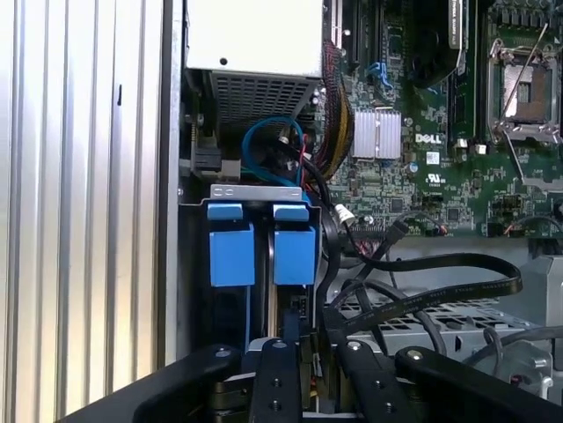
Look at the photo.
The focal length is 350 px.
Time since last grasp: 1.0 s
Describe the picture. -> A gripper reaches into an open Dell computer case with a green circuit board, blue plastic parts, a metal box and many cables, beside a ridged metallic surface.
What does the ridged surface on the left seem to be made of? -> Shiny metal
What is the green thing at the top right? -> It is a computer circuit board.
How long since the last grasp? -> It has been 1.0 s since the last grasp.
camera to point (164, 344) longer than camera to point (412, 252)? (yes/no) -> no
